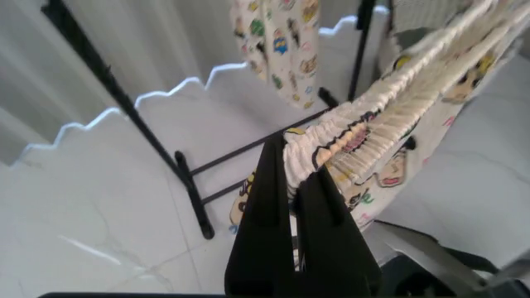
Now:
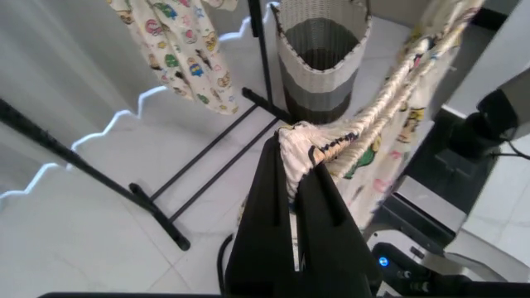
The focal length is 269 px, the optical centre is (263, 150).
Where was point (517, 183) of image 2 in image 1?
out of view
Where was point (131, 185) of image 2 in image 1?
[176, 153]
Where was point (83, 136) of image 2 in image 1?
[150, 91]
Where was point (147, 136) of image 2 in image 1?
[208, 110]
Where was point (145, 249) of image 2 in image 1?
[169, 222]
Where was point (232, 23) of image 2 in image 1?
[329, 16]
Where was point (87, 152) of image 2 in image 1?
[149, 110]
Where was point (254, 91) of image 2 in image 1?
[332, 94]
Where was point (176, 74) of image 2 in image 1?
[258, 45]
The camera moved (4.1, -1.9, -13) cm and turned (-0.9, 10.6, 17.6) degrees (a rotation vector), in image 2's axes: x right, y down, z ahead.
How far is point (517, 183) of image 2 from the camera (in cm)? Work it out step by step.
Same point in image 1: out of view, so can't triangulate
Depth by eye ~ 100.8 cm
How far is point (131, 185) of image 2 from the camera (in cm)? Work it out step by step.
Same point in image 1: (176, 153)
Lens distortion: small
Corrected for the turn = (176, 153) rotated by (0.9, -10.6, -17.6) degrees = (123, 185)
Parallax in x = 123 - 131 = -8 px, too small to triangulate
Depth by eye ~ 115.7 cm
